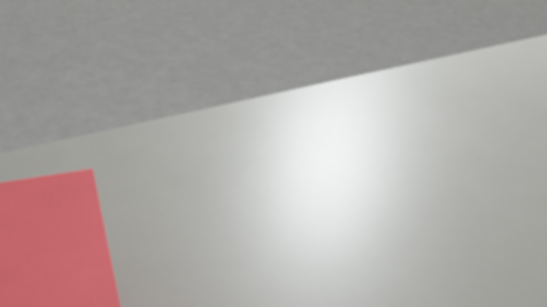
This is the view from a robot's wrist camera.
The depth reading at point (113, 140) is 0.45 m.
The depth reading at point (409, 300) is 0.33 m.
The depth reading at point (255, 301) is 0.32 m.
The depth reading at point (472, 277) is 0.35 m.
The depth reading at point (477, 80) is 0.57 m.
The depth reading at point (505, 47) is 0.64 m.
